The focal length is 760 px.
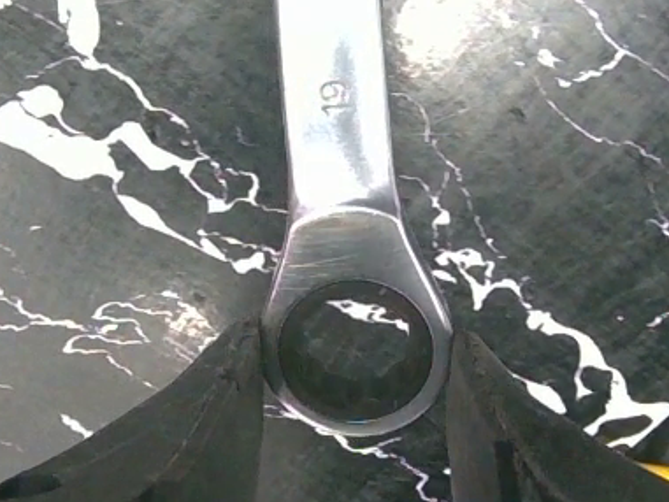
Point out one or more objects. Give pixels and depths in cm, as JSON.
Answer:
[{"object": "wrench", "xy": [330, 88], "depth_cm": 13.0}]

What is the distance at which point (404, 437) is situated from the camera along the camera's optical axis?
21.6 cm

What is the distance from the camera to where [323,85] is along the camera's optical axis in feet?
0.43

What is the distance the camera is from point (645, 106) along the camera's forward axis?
0.17 meters

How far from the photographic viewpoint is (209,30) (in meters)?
0.16

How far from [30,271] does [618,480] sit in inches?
5.98

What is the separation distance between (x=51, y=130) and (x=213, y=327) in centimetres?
6.1

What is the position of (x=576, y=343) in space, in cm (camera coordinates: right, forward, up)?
(6.6, 20.5, -2.5)

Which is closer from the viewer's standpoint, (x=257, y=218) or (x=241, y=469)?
(x=241, y=469)

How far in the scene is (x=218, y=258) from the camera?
0.615 ft

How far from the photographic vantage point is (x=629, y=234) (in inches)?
7.49

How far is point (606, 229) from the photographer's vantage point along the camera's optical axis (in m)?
0.19

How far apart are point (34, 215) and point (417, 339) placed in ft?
0.31

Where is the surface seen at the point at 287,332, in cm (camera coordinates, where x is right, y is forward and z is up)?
(-0.9, 14.5, -1.6)

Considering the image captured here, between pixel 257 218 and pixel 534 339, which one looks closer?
pixel 257 218

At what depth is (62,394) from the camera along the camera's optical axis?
0.20 metres

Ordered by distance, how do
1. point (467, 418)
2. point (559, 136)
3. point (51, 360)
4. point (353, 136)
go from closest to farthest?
1. point (467, 418)
2. point (353, 136)
3. point (559, 136)
4. point (51, 360)

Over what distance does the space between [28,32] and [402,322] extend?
98 millimetres
